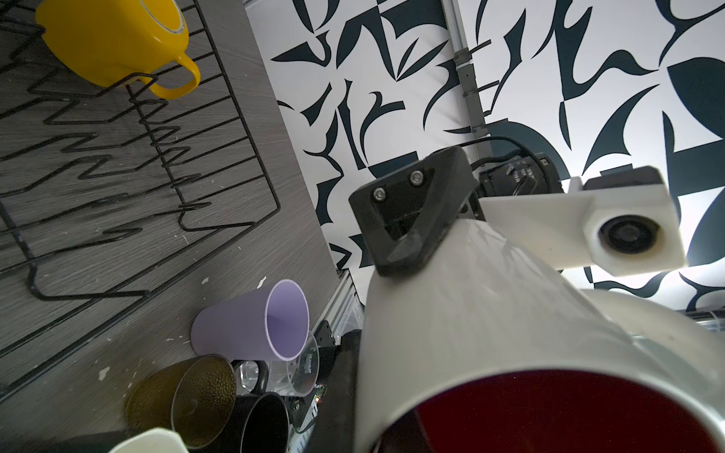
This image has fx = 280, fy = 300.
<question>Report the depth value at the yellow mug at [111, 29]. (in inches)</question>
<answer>About 9.6 in.</answer>
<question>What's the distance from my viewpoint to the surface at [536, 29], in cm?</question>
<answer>About 56.8 cm.</answer>
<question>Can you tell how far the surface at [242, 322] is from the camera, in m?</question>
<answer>About 0.321 m.</answer>
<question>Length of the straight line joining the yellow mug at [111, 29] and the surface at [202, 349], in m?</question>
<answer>About 0.328 m.</answer>
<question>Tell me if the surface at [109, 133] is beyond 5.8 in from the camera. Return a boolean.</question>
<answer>True</answer>
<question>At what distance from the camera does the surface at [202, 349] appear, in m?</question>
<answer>About 0.352 m.</answer>
